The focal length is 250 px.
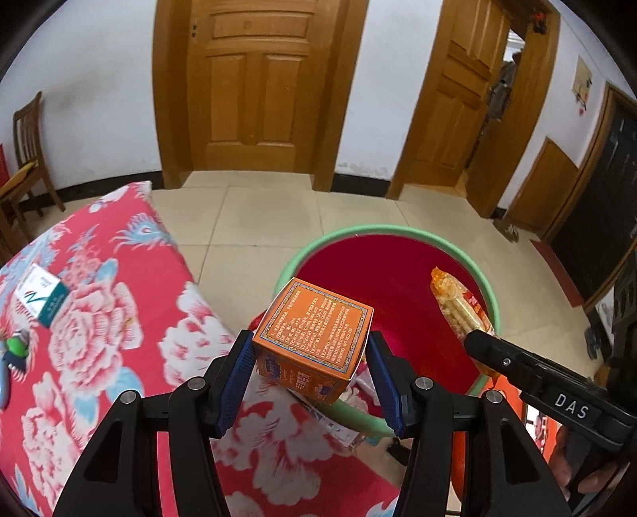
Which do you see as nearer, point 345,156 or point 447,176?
point 345,156

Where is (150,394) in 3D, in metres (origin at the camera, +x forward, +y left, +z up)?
(0.125, 0.110, -0.083)

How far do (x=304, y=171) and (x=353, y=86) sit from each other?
0.660 metres

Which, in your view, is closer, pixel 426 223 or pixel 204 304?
pixel 204 304

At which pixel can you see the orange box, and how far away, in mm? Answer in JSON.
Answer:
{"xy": [313, 336], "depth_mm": 110}

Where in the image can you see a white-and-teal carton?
(41,296)

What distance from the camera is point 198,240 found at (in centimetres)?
98.6

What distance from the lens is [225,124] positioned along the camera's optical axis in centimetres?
117.1

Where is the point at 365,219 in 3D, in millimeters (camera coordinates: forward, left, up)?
(1239, -272, 272)

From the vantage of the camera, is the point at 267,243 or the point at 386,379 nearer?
the point at 386,379

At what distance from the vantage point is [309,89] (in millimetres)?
1067

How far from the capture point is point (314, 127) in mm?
1247

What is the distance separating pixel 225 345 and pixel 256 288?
0.729 metres

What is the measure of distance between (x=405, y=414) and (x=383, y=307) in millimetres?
359

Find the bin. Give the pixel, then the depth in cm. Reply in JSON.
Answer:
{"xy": [483, 286], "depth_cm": 23.7}

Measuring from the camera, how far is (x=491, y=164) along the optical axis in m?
1.420

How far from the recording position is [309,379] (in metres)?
0.111

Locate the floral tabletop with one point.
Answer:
(99, 338)

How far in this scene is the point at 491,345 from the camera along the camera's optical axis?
0.120 meters

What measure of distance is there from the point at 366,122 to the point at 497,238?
124.4 centimetres

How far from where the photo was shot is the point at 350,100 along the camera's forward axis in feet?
3.152
